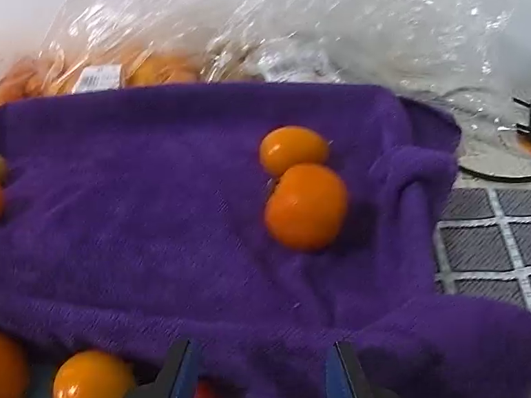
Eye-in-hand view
- What gripper opening do I need for the tangerine at pixel column 308, row 203?
- The span of the tangerine at pixel column 308, row 203 from edge to edge is 3.5 cm.
- What distance is the purple towel from the camera at?
- The camera is separated from the purple towel by 22.5 cm.
- How far apart are the tangerine at pixel column 308, row 203 and the purple towel at pixel column 128, row 240 in real space, point to point?
- The purple towel at pixel column 128, row 240 lies at a distance from the tangerine at pixel column 308, row 203 of about 10.2 cm.
- So how far away from us is the tangerine at pixel column 308, row 203 in this picture?
- The z-distance from the camera to the tangerine at pixel column 308, row 203 is 19.0 cm.
